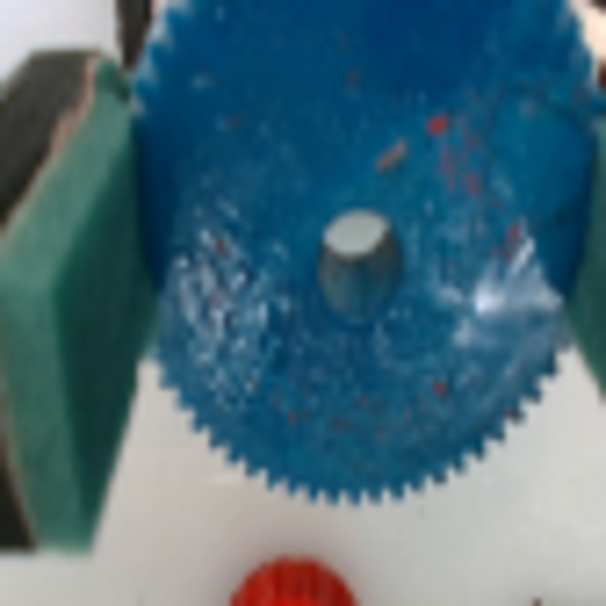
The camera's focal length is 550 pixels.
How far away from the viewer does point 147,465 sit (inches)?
15.5 in.
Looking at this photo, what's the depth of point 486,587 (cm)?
44.7 cm.
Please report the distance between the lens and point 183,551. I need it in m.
0.424 m.
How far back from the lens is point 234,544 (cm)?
42.0 cm.
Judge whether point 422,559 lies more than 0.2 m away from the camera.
Yes.
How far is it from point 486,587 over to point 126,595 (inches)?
12.8 in.
